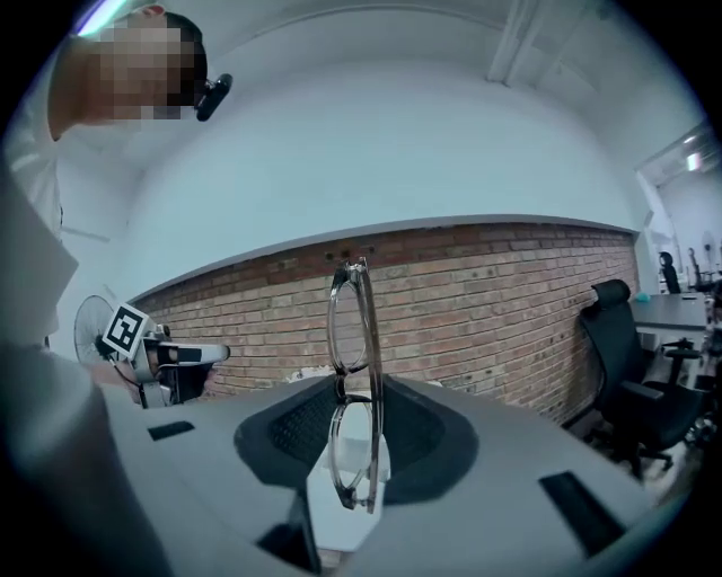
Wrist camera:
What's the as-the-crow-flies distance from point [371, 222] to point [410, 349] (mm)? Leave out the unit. 540
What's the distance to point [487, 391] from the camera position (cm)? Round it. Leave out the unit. 63
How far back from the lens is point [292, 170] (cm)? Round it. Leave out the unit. 65
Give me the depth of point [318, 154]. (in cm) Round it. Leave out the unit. 64
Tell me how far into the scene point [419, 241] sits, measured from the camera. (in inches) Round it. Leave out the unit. 28
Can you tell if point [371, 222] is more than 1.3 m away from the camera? no
